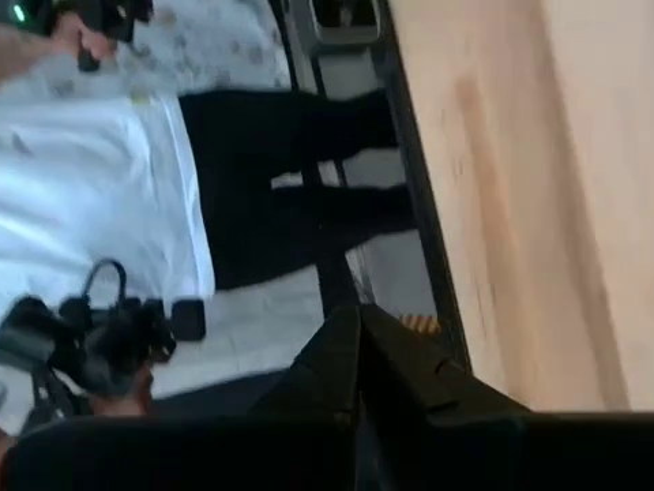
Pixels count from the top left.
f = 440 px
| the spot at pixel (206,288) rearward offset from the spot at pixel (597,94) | 427 millimeters |
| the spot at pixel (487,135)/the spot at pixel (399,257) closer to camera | The spot at pixel (487,135) |
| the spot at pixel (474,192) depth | 247 millimeters |
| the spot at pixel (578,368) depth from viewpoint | 214 millimeters |
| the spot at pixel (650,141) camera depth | 166 millimeters |
